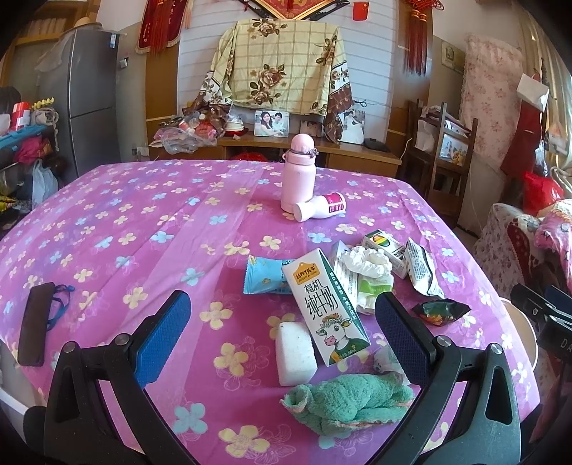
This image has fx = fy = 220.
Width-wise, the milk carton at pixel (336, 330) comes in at 49 mm.
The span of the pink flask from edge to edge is 67 mm.
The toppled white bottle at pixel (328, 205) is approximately 46 mm in width.
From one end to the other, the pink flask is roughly 144 mm.
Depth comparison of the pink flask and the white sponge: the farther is the pink flask.
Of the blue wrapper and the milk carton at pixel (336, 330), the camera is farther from the blue wrapper.
